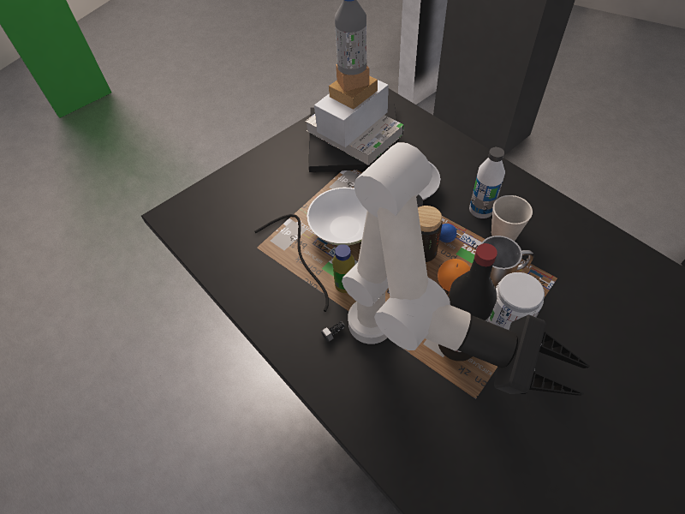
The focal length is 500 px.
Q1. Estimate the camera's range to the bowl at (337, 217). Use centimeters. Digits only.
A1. 116.7

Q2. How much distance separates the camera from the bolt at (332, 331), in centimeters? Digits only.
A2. 98.0

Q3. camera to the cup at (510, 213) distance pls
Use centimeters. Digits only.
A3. 110.9

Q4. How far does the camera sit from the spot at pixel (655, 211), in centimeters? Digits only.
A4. 220.1

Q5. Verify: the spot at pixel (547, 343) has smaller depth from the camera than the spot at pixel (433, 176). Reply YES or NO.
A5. YES.

